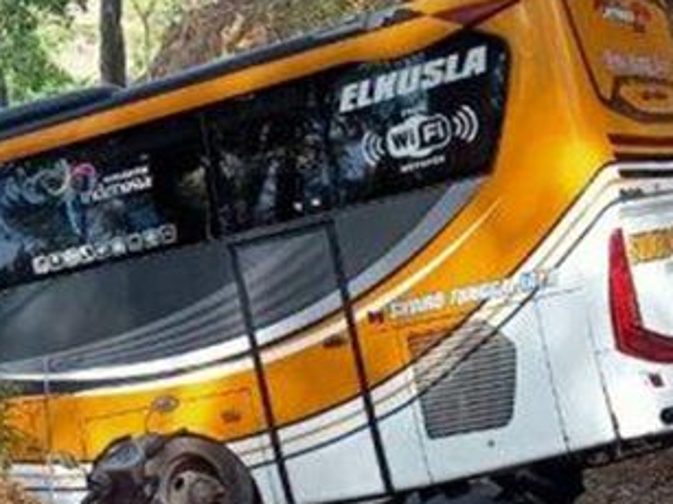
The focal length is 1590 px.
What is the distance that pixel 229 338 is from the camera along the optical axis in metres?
10.6

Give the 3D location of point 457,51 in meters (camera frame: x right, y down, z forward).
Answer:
(0.74, -1.23, 10.03)

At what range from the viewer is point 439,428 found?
10.1 metres

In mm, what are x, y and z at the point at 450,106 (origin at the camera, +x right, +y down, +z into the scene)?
(702, -897, 10010)

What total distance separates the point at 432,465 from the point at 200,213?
7.67 feet

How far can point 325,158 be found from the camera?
34.1 feet

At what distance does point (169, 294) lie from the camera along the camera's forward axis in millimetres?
10867

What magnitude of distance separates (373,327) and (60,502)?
2632 mm

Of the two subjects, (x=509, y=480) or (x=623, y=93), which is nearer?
(x=623, y=93)

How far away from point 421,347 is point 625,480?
184 inches

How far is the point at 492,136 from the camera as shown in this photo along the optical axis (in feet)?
32.3

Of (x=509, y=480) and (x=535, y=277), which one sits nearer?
(x=535, y=277)

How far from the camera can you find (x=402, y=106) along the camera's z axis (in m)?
10.2

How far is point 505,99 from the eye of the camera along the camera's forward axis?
9.82m

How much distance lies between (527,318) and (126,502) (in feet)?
9.24

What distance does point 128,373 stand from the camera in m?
11.0

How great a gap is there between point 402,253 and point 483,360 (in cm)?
85

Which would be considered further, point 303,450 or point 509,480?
point 509,480

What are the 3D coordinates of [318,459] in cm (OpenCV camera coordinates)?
(-11, 136, 1045)

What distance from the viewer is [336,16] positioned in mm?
24857

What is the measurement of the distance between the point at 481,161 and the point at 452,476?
1982mm
